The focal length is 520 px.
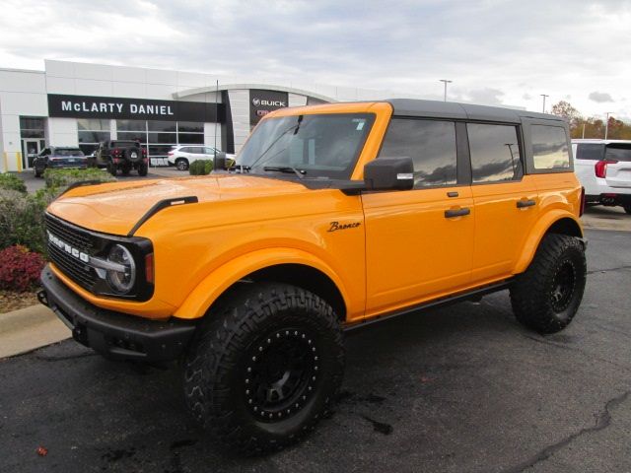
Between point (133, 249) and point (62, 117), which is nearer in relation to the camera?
point (133, 249)

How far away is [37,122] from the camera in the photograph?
33.9 m

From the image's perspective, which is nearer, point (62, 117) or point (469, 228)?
point (469, 228)

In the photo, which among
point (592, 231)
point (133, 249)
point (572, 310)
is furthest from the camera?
point (592, 231)

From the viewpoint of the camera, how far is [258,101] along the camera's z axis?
3891 centimetres

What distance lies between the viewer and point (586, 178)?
43.4 ft

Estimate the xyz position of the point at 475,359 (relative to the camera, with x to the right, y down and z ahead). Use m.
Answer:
(1.29, 0.99, 4.18)

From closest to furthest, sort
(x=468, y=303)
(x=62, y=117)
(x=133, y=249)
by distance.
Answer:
(x=133, y=249), (x=468, y=303), (x=62, y=117)

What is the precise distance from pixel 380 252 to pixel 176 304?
1347 millimetres

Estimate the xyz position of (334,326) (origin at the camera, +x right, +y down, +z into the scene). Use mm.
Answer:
(110, 514, 2973)

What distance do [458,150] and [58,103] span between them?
3527 cm

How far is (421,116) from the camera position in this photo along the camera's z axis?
3.72 m

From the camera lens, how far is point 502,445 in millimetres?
2943

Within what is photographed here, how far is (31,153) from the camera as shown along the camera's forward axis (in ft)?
111

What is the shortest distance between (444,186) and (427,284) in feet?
2.36

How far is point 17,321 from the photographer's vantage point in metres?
4.55

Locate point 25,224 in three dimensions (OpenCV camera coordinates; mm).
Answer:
(-3220, -137, 5781)

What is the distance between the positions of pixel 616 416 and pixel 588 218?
11290 mm

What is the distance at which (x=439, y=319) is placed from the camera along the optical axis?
5137mm

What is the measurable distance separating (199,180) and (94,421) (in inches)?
66.9

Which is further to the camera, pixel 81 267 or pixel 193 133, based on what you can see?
pixel 193 133

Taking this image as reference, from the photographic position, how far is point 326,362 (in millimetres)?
2975

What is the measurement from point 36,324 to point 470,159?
3.96m
